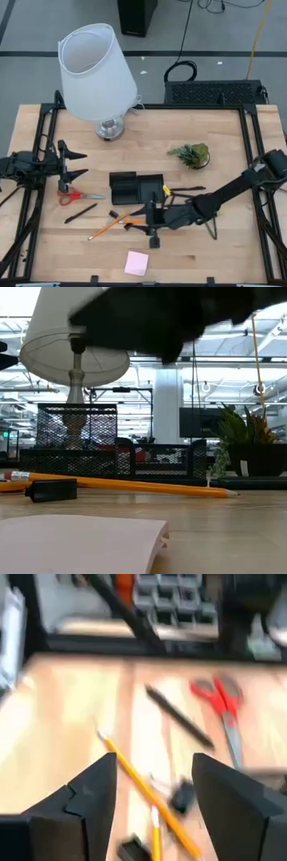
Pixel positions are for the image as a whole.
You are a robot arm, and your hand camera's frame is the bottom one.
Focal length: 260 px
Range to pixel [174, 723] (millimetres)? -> 334 millimetres.
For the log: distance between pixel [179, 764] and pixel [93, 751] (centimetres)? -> 9.6 centimetres.
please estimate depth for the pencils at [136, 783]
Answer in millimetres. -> 253 millimetres.
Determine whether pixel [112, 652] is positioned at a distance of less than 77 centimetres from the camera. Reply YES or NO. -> YES.
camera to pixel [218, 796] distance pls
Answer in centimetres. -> 8.0 centimetres.
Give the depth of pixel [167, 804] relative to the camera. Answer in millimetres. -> 239 millimetres.
